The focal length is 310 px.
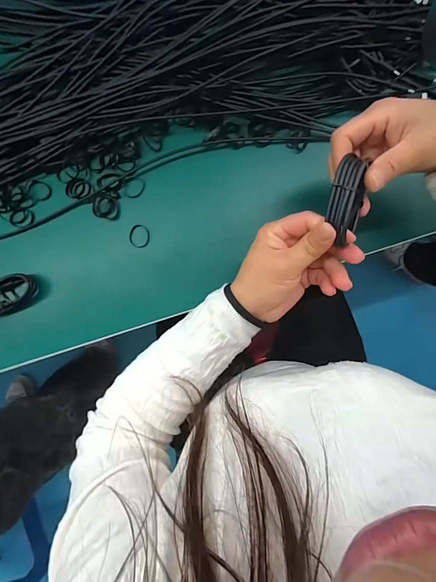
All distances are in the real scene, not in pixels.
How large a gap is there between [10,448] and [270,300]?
599 mm

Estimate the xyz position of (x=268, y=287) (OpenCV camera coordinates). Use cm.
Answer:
(4.4, -0.4, 27.0)

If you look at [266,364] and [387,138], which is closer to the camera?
[387,138]

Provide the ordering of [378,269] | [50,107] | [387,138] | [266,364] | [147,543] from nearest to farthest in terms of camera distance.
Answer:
[147,543] → [387,138] → [50,107] → [266,364] → [378,269]

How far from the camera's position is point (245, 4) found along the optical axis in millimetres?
328

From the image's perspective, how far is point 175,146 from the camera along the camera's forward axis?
37.8 cm

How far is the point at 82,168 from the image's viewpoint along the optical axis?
379 millimetres

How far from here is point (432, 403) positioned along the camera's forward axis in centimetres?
23.5

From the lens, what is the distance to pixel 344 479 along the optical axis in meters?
0.197

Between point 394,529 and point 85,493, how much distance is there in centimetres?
24.2

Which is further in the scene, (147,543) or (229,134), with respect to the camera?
(229,134)

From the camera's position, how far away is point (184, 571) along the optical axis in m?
0.169

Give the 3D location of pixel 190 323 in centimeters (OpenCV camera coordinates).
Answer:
(-2.7, 3.2, 31.0)

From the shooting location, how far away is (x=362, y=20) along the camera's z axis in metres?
0.327

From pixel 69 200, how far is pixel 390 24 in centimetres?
40.7

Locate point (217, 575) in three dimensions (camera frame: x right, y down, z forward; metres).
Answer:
(0.000, 0.145, 0.166)

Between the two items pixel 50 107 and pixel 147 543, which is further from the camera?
pixel 50 107

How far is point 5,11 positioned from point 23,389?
42.40 inches

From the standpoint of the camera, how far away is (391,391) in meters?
0.244

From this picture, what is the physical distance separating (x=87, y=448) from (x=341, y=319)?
18.69 inches

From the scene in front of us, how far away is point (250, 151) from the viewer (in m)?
0.388

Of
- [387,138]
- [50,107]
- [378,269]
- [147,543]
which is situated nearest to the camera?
[147,543]

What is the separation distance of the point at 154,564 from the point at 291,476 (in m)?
0.088
